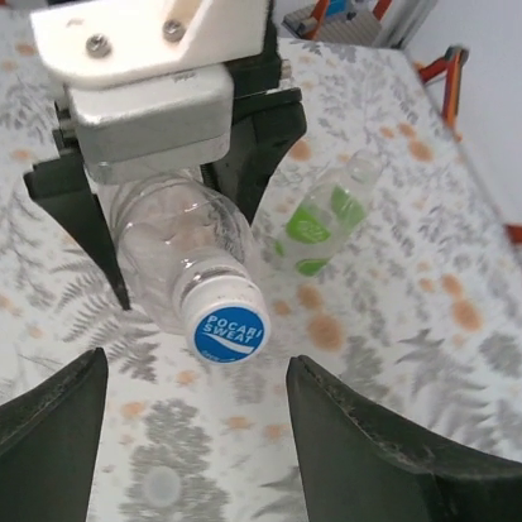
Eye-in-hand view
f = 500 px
In a mirrored copy of the camera image, which side of the held bottle seen at column 322, row 223 would the blue cap seen at column 230, row 333 appear on: left or right?
right
Would a robot that believes the held bottle seen at column 322, row 223 is further right than the blue cap seen at column 230, row 333 in this view be mistaken?
no
Raising the minimum range of a depth filter until one of the blue cap seen at column 230, row 333 or the held bottle seen at column 322, row 223 is dropped, which goes first?
the blue cap
